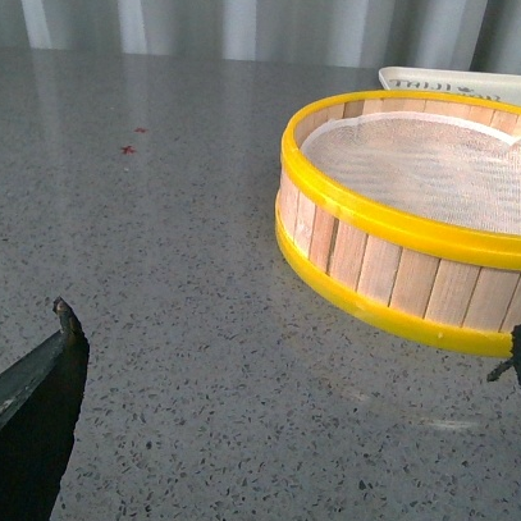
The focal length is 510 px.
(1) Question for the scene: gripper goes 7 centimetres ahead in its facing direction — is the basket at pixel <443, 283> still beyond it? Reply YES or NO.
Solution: YES
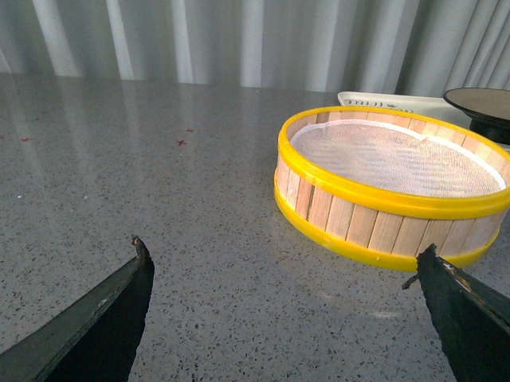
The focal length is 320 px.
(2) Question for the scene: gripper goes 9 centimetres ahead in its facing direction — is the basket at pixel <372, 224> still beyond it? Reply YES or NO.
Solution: YES
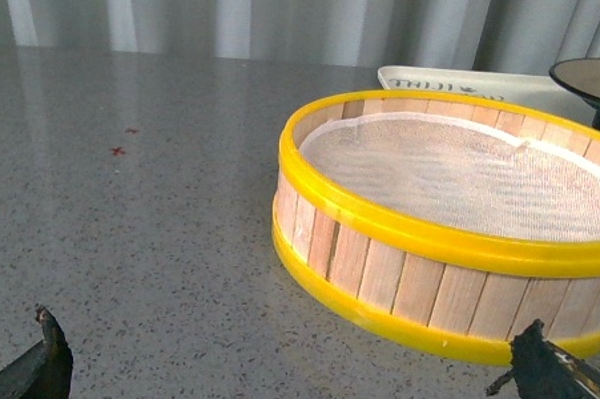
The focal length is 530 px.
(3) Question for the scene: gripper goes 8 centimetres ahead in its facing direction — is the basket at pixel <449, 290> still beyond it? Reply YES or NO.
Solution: YES
